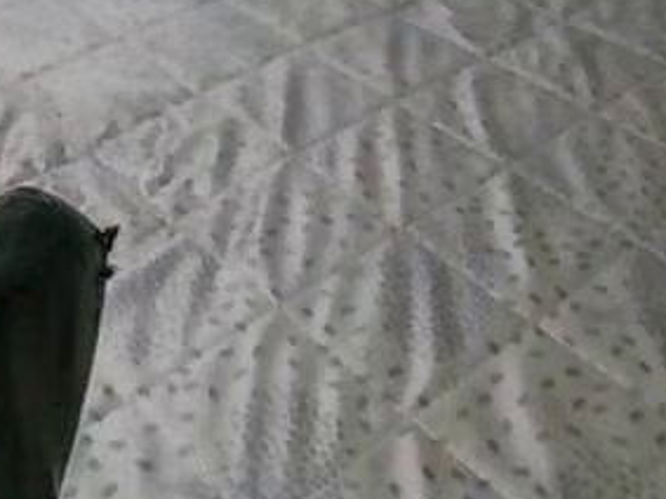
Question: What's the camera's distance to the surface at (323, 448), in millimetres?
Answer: Around 462 mm.

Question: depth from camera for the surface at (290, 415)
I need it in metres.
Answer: It's 0.477 m away.

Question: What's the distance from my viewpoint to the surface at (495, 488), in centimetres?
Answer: Roughly 45.0 cm from the viewpoint.

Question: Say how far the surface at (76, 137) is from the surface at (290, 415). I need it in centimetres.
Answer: Just about 26.4 cm.

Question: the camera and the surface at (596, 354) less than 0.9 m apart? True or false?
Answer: True

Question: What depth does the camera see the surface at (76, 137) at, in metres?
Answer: Maybe 0.630 m.

